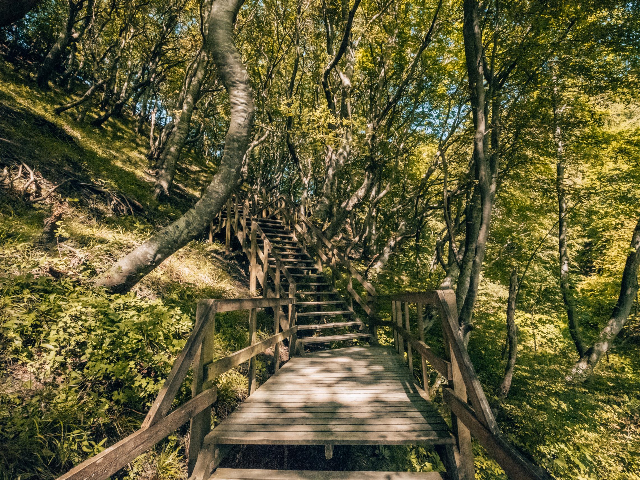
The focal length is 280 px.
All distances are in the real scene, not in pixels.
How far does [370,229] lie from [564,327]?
857 cm

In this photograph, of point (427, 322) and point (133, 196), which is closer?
point (427, 322)

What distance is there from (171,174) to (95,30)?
9.82 m

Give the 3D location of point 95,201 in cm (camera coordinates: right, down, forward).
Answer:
(-507, -87, 660)

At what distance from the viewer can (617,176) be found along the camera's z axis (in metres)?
8.15

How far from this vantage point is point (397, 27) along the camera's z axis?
30.2 ft

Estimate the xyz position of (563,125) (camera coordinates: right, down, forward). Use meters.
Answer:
(5.95, -2.79, 6.59)

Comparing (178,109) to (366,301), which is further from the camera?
(178,109)

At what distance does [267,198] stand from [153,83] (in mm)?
12715

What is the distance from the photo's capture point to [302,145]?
13506 mm

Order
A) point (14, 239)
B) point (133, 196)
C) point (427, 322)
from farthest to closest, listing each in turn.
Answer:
point (133, 196), point (427, 322), point (14, 239)

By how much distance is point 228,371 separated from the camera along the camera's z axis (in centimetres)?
407

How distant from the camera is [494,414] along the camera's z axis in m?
6.52

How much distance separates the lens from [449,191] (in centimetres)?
978

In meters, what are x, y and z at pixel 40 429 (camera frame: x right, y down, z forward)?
(-2.36, 1.61, 2.49)

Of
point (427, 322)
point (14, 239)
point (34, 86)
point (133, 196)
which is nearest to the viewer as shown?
point (14, 239)

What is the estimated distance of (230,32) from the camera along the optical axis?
14.9 ft

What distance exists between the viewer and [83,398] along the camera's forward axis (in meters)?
2.87

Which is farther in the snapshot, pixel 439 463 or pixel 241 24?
pixel 241 24

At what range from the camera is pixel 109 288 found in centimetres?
415

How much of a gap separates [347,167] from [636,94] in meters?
8.79

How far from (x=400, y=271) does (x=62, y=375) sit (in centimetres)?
1144

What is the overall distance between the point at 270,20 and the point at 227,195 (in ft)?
35.2
